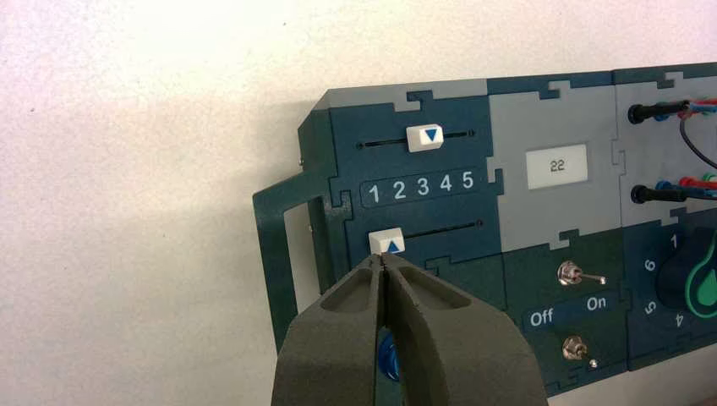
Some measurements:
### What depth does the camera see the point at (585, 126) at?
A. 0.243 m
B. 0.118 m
A

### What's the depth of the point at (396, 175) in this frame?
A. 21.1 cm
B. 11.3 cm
A

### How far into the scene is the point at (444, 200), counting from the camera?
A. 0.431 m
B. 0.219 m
B

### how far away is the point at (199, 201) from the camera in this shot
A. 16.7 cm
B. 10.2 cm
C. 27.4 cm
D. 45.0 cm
C

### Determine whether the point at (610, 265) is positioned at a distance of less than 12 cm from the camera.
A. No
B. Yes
A

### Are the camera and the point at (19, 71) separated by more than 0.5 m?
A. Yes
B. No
B

